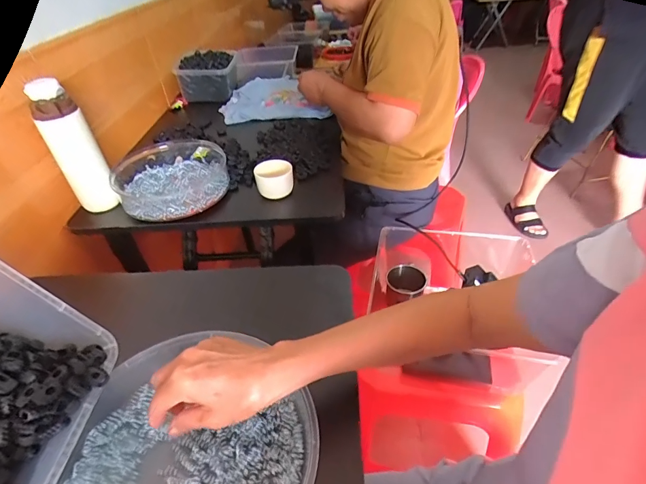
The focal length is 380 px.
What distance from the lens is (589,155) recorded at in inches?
70.47

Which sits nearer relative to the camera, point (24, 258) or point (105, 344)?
point (105, 344)

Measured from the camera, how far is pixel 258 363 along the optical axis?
1.053 ft

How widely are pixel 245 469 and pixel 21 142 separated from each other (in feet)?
2.051

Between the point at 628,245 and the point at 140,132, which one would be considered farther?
the point at 140,132

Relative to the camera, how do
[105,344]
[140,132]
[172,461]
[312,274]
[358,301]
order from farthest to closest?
[358,301] → [140,132] → [312,274] → [105,344] → [172,461]

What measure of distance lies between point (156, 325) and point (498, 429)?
610mm

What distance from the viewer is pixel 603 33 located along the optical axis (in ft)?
4.009

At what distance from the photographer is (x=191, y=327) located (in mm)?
467

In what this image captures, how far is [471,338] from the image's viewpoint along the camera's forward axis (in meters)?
0.367

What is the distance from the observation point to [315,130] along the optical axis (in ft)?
2.924

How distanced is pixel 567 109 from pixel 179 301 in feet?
4.836

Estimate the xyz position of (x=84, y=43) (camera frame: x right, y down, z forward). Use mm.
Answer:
(-590, -492, 936)

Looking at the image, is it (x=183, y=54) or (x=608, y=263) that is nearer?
(x=608, y=263)

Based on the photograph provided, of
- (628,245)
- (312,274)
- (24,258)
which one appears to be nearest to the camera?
(628,245)

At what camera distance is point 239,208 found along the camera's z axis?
713mm

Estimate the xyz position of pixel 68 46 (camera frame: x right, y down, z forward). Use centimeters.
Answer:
(-62.9, -48.3, 93.4)

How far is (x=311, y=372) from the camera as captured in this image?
0.325 m

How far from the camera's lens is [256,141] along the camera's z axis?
0.892 meters

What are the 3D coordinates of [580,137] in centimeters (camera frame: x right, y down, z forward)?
(99.0, -40.2, 145.4)

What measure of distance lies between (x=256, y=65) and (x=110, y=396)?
1669mm

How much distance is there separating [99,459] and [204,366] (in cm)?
15.0

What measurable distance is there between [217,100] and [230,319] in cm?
87.1
